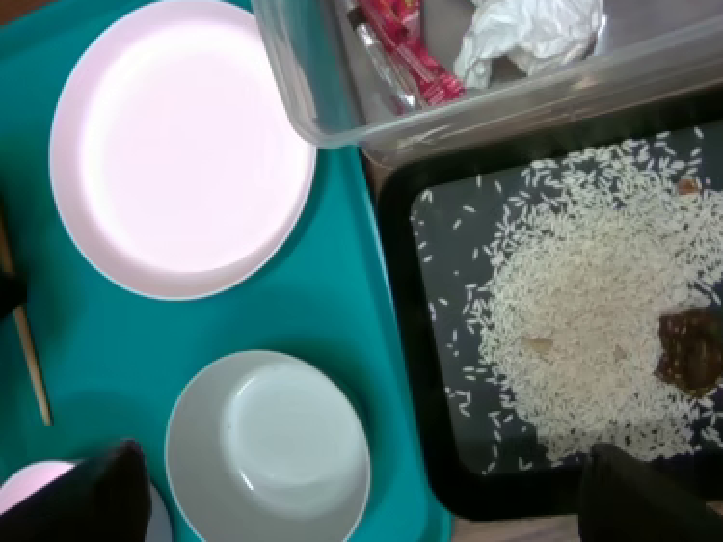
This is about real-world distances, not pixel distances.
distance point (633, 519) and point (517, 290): It's about 10.8 inches.
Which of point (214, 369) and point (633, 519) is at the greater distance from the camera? My answer is point (214, 369).
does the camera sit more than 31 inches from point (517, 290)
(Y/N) N
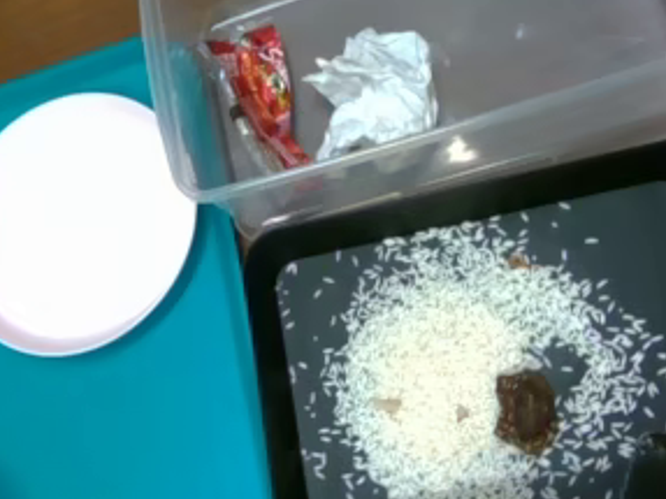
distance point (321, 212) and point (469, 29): It's about 6.4 inches.
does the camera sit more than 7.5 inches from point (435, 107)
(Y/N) Y
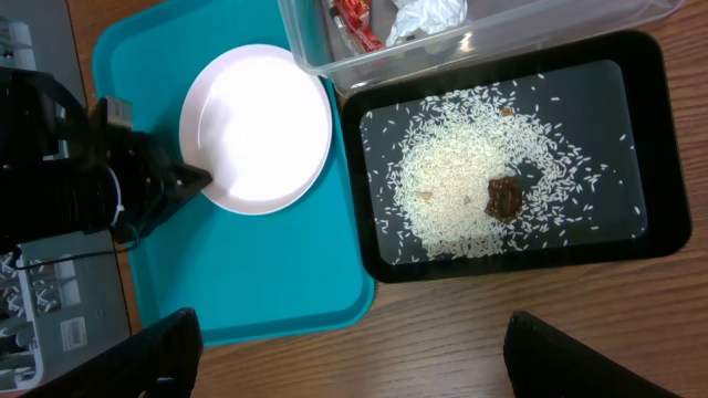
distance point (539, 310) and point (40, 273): It's about 20.7 inches.
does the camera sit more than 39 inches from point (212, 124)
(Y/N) N
